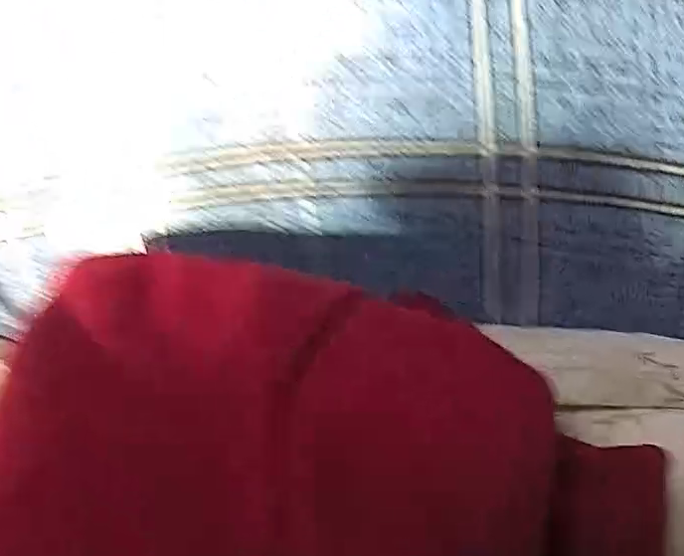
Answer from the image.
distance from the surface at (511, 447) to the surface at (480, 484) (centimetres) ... 1.3
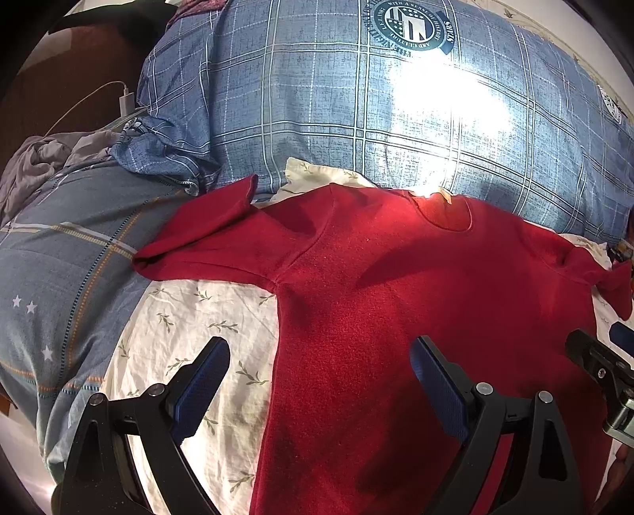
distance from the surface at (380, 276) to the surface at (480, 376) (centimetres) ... 12.0
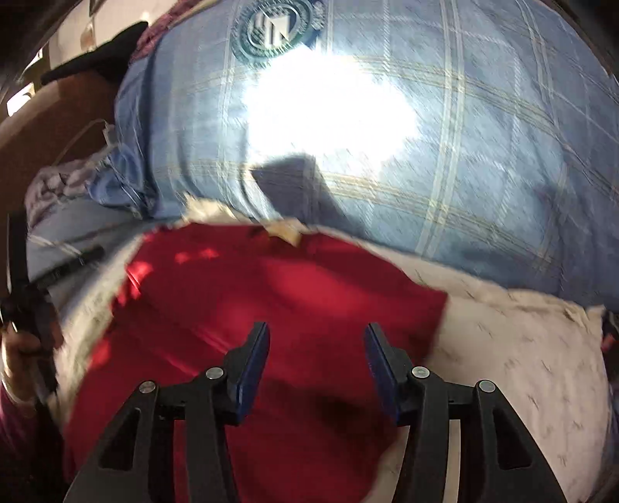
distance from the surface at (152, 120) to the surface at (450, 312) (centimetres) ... 65.1
